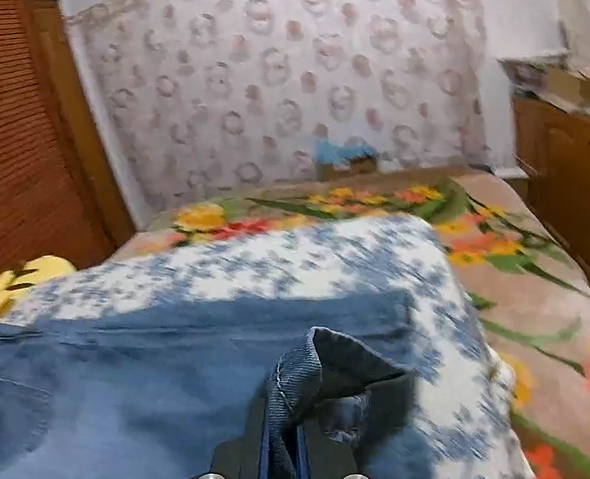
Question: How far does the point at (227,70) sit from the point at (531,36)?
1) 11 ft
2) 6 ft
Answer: 2

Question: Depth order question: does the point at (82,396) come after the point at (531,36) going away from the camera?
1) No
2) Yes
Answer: 1

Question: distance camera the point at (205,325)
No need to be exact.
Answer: 1 ft

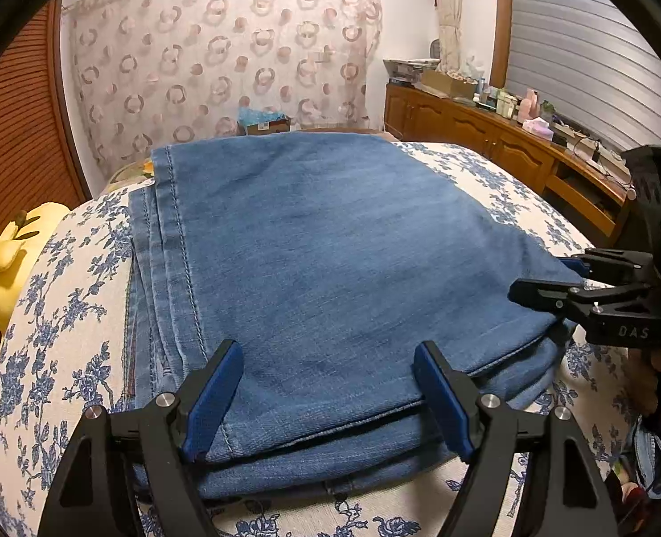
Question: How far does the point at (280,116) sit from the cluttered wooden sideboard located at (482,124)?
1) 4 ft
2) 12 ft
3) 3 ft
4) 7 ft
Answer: 1

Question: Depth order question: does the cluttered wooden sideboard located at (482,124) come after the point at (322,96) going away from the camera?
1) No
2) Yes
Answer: 1

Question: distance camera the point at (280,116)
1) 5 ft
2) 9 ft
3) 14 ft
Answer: 1

